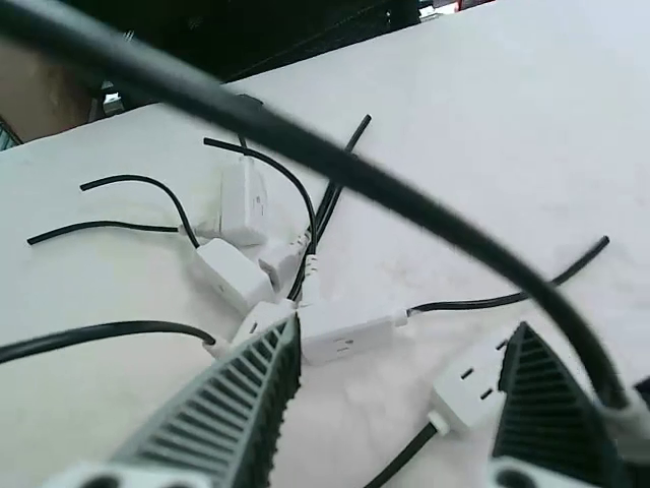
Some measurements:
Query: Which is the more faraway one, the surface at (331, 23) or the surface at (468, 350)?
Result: surface at (331, 23)
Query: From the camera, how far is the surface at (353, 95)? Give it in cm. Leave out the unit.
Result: 39.1
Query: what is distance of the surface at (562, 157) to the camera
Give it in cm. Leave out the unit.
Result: 30.4
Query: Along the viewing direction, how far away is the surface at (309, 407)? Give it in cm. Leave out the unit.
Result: 22.9
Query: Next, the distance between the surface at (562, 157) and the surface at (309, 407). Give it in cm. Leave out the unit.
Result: 22.8
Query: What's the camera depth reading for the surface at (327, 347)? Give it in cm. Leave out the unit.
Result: 22.9
